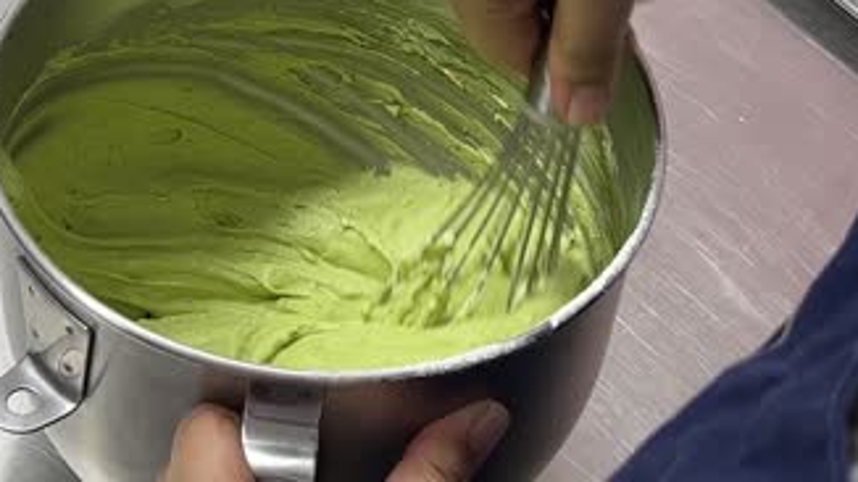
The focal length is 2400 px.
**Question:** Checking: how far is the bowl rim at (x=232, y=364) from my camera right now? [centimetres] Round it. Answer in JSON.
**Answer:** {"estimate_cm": 75}

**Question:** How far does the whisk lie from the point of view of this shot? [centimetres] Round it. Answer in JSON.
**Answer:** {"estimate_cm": 94}

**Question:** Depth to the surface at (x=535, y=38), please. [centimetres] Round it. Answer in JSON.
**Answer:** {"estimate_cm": 83}

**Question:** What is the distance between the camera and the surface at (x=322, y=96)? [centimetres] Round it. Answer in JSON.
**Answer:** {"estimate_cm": 99}

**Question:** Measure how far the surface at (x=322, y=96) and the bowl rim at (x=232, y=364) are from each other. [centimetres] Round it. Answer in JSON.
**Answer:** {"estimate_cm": 26}

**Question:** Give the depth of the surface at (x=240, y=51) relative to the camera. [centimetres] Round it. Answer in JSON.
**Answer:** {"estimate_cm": 99}

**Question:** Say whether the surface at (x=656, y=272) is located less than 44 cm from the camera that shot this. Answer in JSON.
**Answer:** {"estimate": false}

